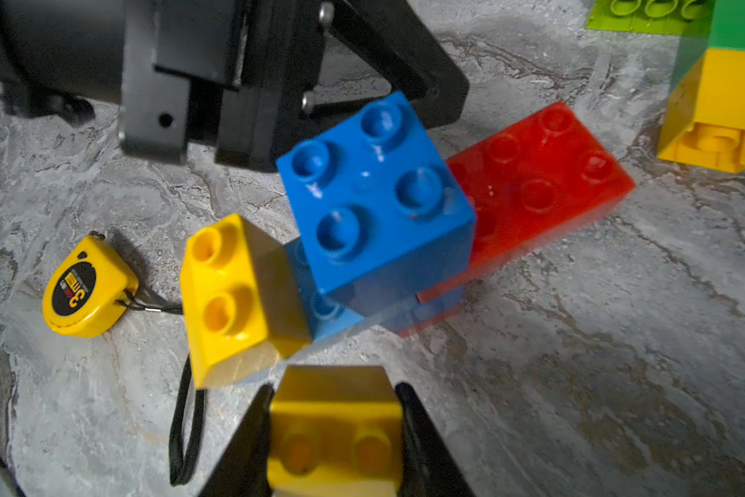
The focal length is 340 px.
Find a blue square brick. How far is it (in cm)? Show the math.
Location: (373, 195)
Opposite edges: (305, 253), (450, 170)
Apparent size = √((450 − 305)² + (253 − 170)²) = 167 px
True size ≈ 3.4 cm
Distance = focal length × true size ÷ apparent size = 340 × 3.4 ÷ 167 = 6.9 cm
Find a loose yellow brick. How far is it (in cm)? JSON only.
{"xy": [333, 446], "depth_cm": 7.9}
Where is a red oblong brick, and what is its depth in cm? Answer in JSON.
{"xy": [538, 183], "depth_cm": 9.6}
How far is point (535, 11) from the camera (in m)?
0.229
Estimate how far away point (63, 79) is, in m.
0.093
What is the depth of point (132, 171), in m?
0.290
